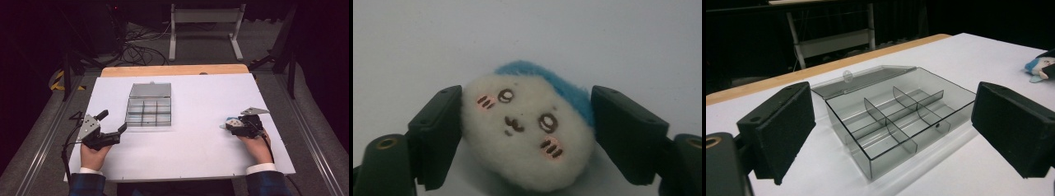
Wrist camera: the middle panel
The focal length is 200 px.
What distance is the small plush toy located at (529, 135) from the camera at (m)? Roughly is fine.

roughly 0.07 m

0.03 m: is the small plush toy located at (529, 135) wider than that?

yes

